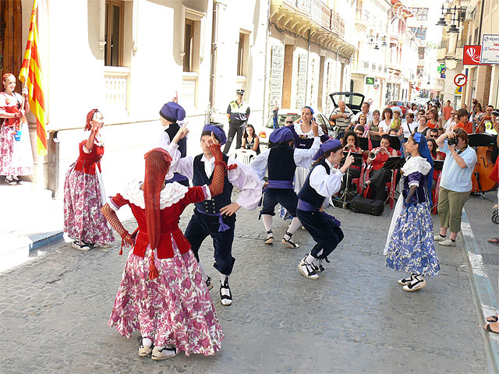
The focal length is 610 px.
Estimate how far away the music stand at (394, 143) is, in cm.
1169.5
